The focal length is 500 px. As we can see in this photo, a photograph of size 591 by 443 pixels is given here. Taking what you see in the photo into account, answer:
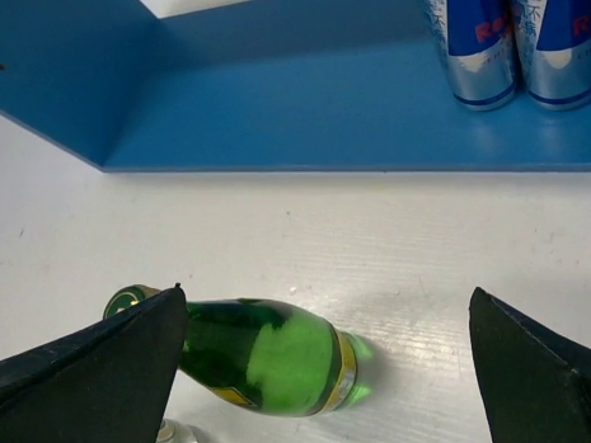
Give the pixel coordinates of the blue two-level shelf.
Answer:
(308,104)

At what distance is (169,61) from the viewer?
0.582 meters

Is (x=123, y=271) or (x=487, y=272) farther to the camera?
(x=123, y=271)

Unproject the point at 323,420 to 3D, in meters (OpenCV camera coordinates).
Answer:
(0.020, 0.139, 0.344)

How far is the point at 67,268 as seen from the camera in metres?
0.547

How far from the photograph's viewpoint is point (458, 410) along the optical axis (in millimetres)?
301

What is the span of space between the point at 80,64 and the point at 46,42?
0.038m

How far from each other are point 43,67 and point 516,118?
43.5 centimetres

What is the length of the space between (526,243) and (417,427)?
140 mm

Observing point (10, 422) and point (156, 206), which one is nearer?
point (10, 422)

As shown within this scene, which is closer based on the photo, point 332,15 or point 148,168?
point 332,15

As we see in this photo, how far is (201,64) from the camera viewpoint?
0.552 meters

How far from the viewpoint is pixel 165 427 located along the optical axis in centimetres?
36.4

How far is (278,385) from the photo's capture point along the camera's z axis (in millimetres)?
269

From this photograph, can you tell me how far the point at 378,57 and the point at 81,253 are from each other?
0.361m

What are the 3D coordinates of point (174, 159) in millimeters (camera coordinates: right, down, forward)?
(-119, -62, 514)

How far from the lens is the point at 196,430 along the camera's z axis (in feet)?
1.291

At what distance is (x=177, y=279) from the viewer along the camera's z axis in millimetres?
463
